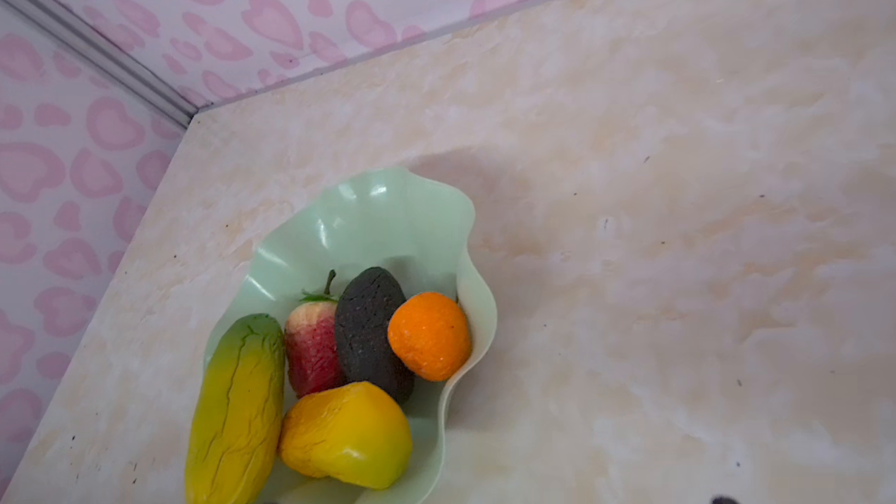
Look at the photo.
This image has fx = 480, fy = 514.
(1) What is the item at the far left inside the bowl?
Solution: It is a long yellow and green fruit-shaped object with a cracked surface, resembling a papaya or mango.
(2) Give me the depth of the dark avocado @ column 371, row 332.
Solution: approx. 29.3 cm
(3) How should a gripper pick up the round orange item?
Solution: Gently around its sides, from above
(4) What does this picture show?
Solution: A pale green wavy-edged bowl holding several fruits or imitation fruits sits on a cream marbled surface beside pink-and-white patterned walls.
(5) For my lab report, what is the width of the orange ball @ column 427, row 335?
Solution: approx. 4.7 cm
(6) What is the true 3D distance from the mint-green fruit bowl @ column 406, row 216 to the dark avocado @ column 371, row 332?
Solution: approx. 8.0 cm
